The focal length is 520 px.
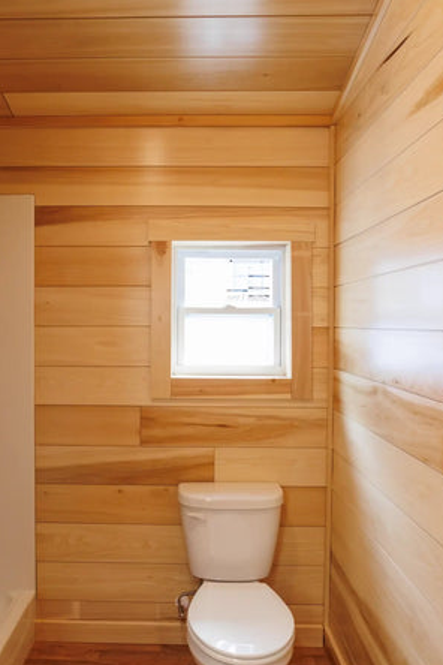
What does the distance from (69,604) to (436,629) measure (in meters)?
1.55

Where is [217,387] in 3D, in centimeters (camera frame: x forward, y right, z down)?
(222, -2, 24)

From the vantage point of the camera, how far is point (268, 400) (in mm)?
2234

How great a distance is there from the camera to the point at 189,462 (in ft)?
7.21

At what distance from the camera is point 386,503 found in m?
1.60

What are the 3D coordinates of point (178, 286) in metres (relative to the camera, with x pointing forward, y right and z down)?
(2.34, -0.19, -0.20)

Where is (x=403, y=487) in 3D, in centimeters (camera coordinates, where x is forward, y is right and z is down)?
(148, 50, 43)

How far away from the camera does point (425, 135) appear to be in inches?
54.2

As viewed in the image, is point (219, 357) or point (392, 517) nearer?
point (392, 517)

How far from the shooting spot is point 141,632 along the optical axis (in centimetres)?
217

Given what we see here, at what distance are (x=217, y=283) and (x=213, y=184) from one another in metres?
0.42

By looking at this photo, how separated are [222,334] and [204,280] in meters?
0.25

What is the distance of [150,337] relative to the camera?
86.3 inches

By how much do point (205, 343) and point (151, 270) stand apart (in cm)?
41

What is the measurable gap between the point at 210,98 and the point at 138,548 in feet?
6.15

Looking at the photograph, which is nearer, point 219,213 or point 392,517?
point 392,517

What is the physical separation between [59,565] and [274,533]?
3.06 ft

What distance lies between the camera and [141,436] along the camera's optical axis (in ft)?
7.20

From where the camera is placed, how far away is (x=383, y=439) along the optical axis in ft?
5.40

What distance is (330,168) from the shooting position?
224 cm
